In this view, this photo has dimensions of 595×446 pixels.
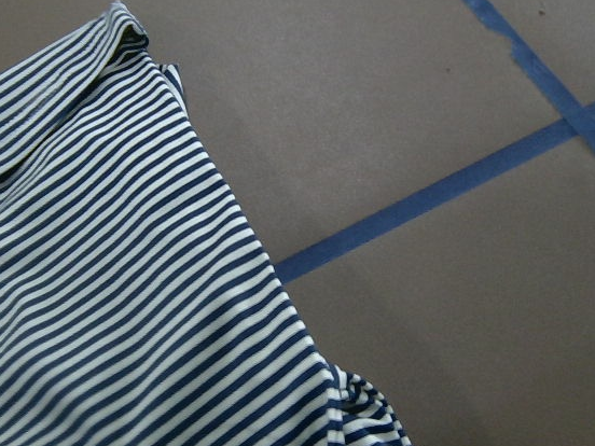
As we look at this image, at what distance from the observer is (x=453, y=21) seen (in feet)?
0.827

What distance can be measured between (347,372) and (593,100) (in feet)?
0.541

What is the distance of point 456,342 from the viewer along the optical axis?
19.7 centimetres

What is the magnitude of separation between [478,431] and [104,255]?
165 mm

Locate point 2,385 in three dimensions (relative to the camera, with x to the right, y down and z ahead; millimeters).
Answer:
(-119, 65, 199)

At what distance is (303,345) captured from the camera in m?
0.182

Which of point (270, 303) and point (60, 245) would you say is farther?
point (60, 245)

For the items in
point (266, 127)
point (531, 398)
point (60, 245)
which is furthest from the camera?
point (266, 127)

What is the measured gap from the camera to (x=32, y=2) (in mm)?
292

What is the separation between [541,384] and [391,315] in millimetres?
60

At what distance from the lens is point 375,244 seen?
0.215m

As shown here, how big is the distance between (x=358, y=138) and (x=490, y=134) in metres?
0.059

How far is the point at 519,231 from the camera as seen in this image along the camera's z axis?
0.210 metres

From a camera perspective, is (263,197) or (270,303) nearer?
(270,303)

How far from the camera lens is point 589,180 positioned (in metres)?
0.214

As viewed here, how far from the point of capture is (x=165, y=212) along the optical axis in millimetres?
214

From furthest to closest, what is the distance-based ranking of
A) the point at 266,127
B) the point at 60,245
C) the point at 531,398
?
the point at 266,127, the point at 60,245, the point at 531,398

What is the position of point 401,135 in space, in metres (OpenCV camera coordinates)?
(0.048, -0.041, 0.232)

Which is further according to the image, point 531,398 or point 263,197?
point 263,197

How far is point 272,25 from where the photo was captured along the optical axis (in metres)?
0.265

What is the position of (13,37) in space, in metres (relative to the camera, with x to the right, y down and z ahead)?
(-0.165, -0.108, 0.284)

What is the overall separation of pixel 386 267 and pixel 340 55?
11.3cm
